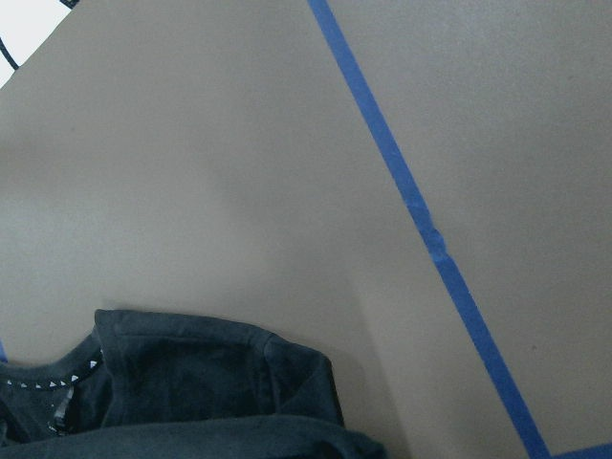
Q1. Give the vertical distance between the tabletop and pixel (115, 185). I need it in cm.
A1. 0.0

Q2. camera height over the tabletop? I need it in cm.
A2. 24.1

